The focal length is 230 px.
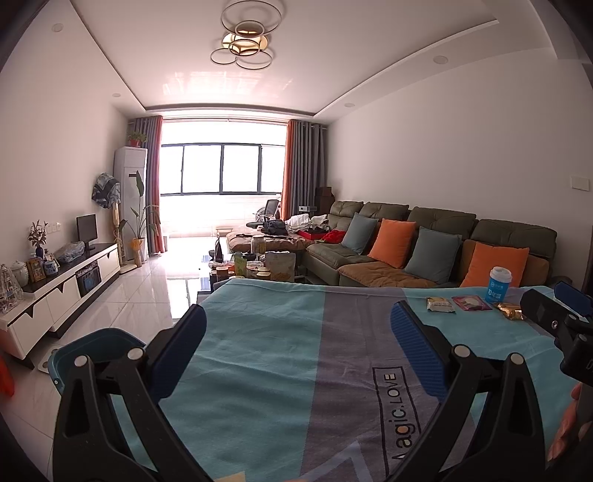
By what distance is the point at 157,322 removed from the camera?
4.781 ft

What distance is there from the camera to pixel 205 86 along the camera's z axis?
231.9 cm

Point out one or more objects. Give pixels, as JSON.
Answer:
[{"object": "blue bin", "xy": [93, 345]}]

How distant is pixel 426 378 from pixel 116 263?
10.177 ft

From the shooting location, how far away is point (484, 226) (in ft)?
4.100

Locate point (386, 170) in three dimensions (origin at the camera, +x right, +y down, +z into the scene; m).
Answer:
(1.048, -0.828, 2.535)

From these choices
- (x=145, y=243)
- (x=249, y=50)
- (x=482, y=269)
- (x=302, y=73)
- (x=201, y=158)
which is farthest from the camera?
(x=201, y=158)

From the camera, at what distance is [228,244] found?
8.247 feet

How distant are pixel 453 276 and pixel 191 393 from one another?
1.669 meters

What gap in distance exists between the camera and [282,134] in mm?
4397

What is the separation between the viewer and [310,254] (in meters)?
2.398

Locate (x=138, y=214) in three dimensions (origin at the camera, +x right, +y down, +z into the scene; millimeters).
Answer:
(-2334, -350, 2711)

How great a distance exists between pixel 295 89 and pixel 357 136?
3.733 ft

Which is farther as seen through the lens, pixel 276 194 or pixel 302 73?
pixel 276 194

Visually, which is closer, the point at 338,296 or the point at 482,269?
the point at 338,296

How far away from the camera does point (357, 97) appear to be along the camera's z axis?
2619 millimetres

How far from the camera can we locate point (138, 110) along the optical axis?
2489 millimetres

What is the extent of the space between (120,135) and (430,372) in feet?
13.630
